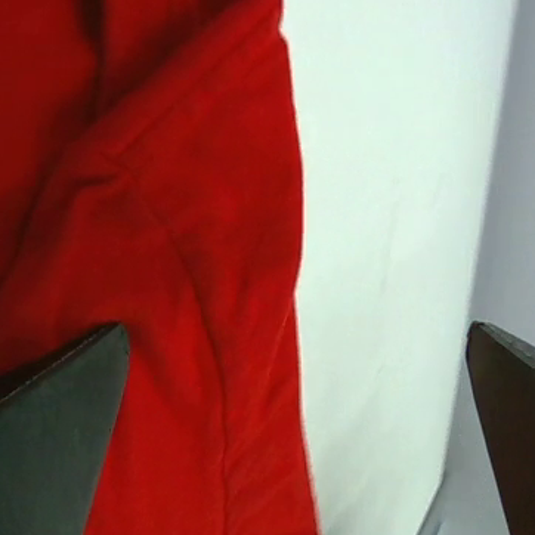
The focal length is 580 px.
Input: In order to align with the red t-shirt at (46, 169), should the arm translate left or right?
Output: left
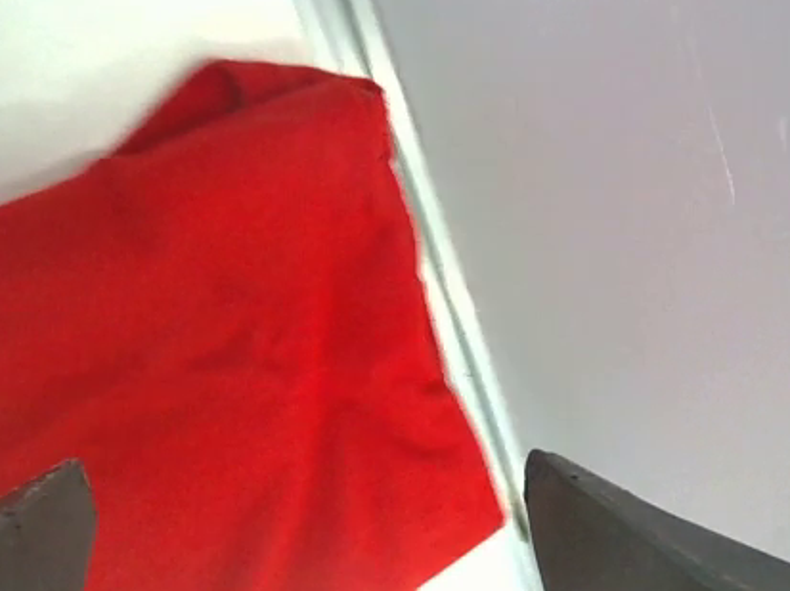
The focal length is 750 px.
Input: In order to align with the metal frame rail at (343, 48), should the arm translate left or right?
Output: right
